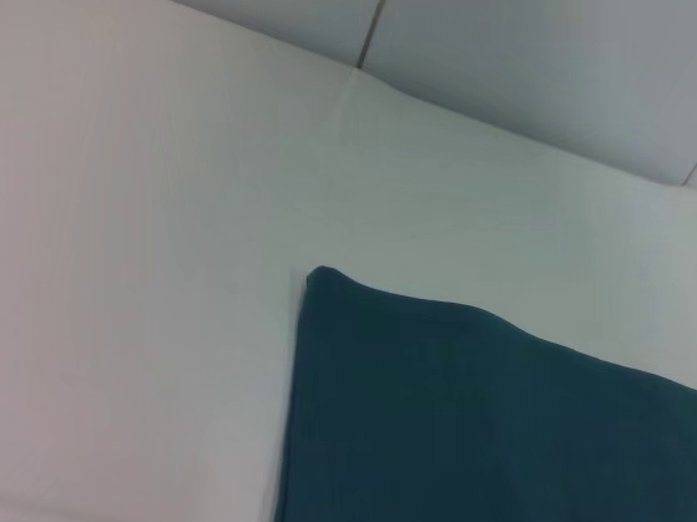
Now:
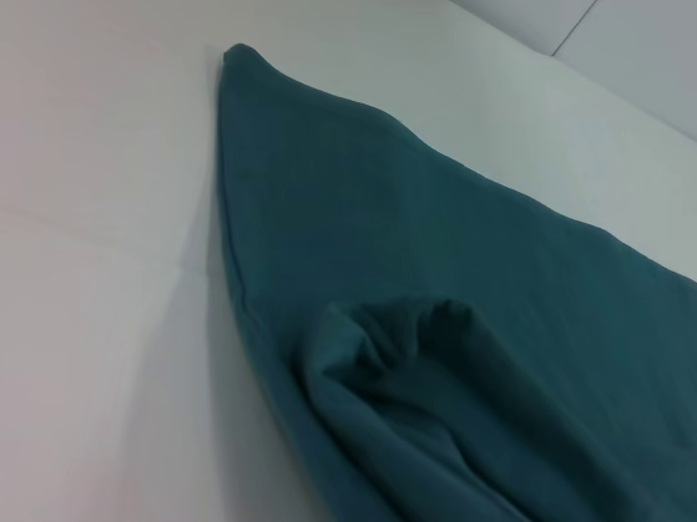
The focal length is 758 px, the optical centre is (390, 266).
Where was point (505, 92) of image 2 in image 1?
[626, 243]
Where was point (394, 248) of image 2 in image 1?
[489, 480]
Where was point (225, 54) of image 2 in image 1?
[307, 277]
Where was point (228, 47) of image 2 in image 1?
[311, 270]
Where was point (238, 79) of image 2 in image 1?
[320, 302]
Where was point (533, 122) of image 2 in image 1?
[661, 273]
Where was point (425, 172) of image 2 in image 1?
[528, 369]
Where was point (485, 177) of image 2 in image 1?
[603, 358]
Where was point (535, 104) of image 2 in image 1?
[663, 249]
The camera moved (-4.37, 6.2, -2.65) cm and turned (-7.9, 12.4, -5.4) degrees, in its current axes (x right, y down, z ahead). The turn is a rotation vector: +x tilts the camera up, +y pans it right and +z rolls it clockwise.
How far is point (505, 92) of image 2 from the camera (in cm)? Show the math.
Match in image 1: (626, 243)
Lens distortion: small
Corrected for the turn = (626, 243) rotated by (7.9, -12.4, 5.4) degrees = (463, 154)
Parallax in y = 154 - 92 = 62 px
Pixels from centre = 154 - 266 = -112 px
Depth = (focal length * move down - pixels from centre * move ahead) / parallax = (758 * 6.2 - (-112) * (-2.65)) / 62 = (4699.6 - 296.8) / 62 = 4402.8 / 62 = 71.0 cm
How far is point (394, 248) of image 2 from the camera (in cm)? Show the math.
Match in image 1: (489, 480)
Lens distortion: small
Corrected for the turn = (489, 480) rotated by (7.9, -12.4, 5.4) degrees = (309, 371)
Parallax in y = 371 - 248 = 123 px
Pixels from centre = 371 - 266 = 105 px
Depth = (focal length * move down - pixels from centre * move ahead) / parallax = (758 * 6.2 - 105 * (-2.65)) / 123 = (4699.6 - (-278.25)) / 123 = 4977.85 / 123 = 40.5 cm
